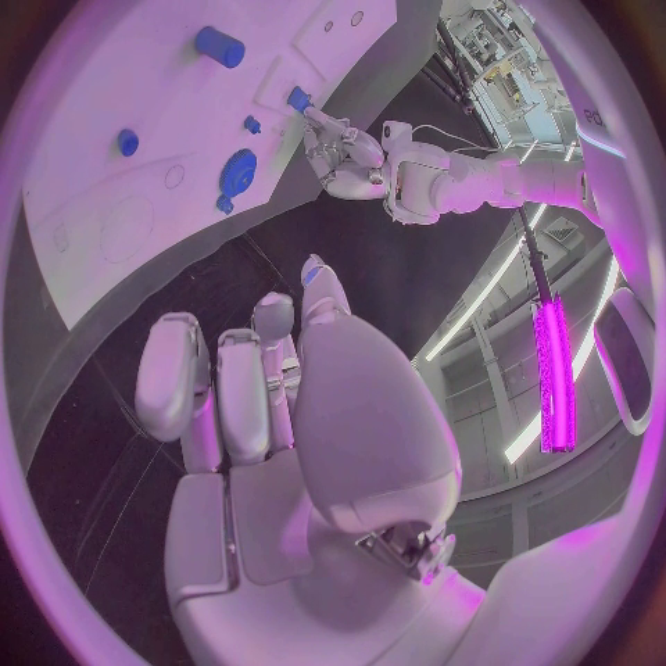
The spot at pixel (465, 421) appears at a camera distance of 2.086 meters.
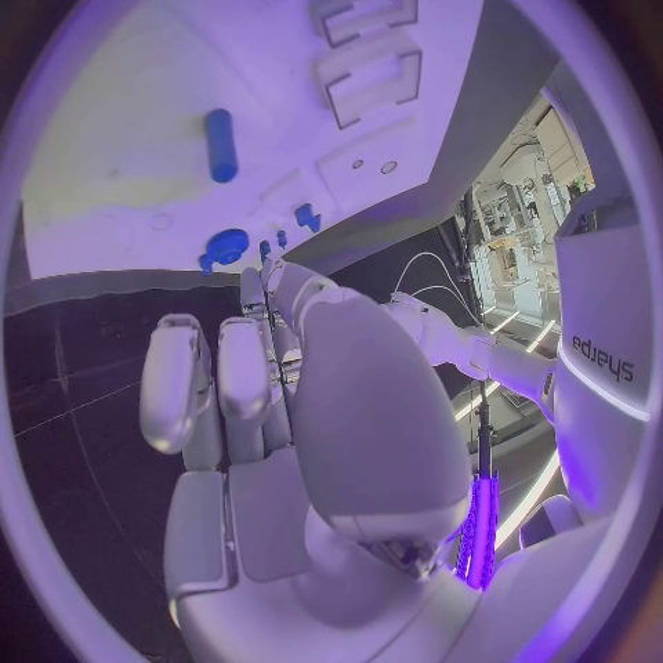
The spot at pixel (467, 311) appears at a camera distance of 0.633 meters.
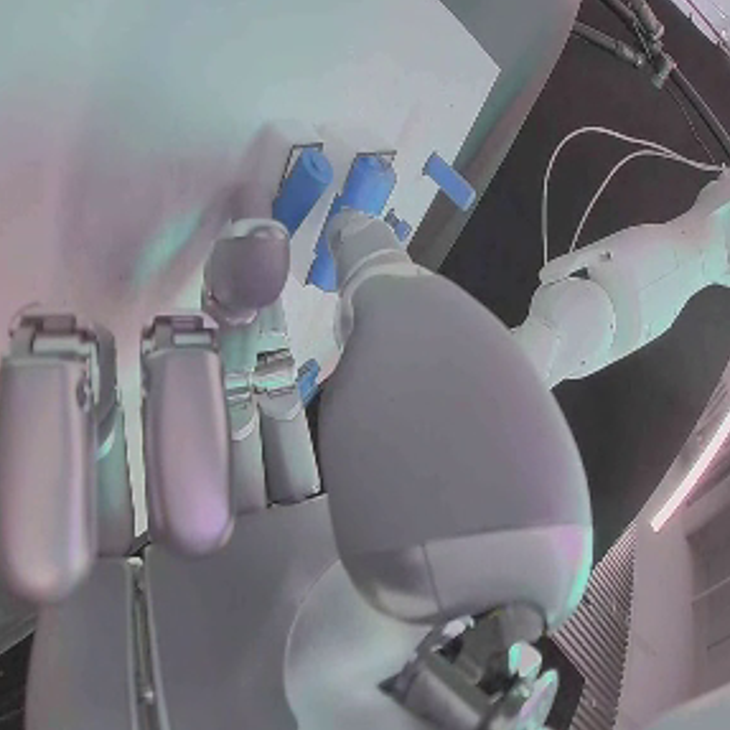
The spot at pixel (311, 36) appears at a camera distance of 0.095 meters.
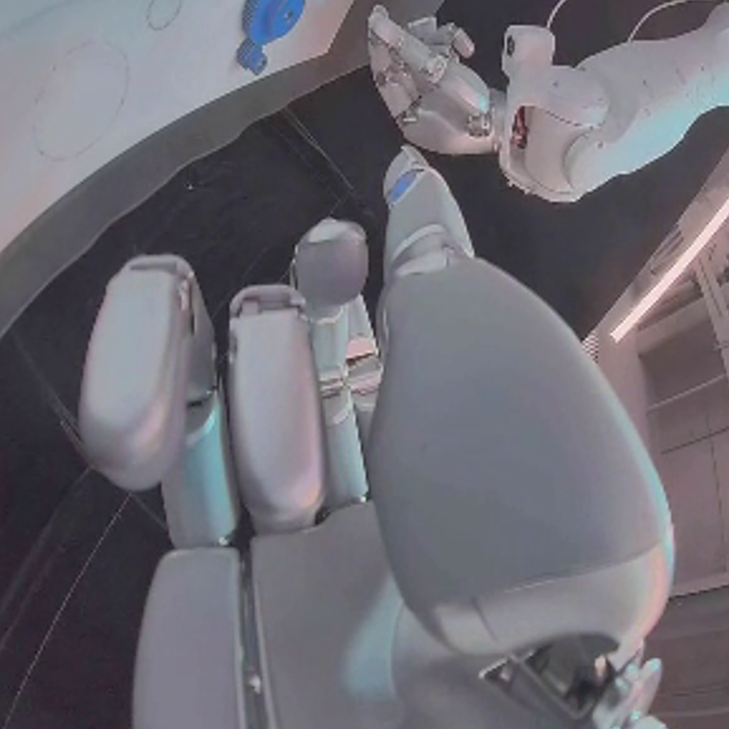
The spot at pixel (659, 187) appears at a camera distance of 0.778 meters.
